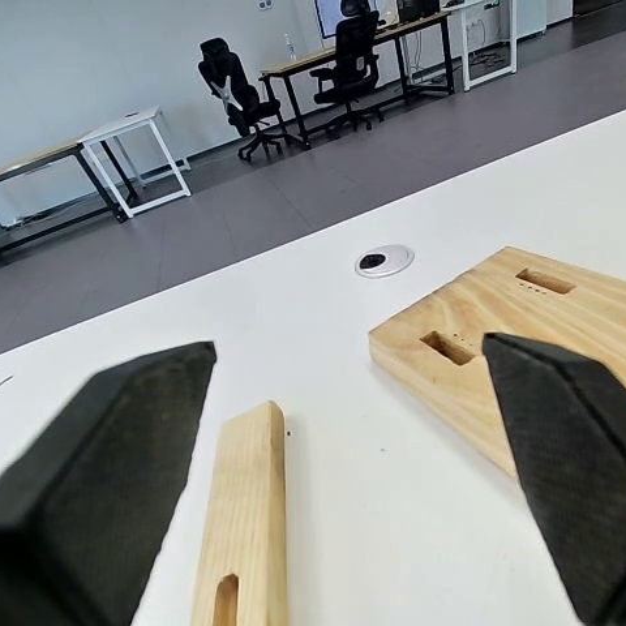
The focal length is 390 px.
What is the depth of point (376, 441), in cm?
22.9
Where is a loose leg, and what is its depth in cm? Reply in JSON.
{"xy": [244, 523], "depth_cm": 18.8}
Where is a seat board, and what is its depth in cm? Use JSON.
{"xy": [567, 327], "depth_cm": 22.0}
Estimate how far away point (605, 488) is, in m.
0.057
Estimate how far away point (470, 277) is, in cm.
28.0
